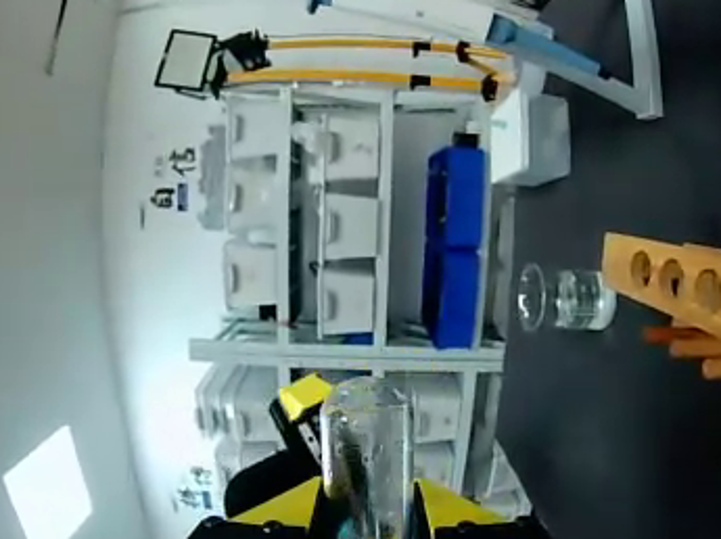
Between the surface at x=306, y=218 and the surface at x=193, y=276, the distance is 2.5 ft.
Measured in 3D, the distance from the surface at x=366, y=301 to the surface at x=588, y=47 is 4.9 ft.
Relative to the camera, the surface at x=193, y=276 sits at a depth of 7.9 ft.
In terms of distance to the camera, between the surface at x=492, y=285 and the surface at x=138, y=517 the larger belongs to the surface at x=138, y=517.
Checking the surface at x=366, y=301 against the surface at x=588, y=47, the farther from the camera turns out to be the surface at x=366, y=301.
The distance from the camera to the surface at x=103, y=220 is 7.9 ft.
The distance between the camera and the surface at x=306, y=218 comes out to 7.3 ft.
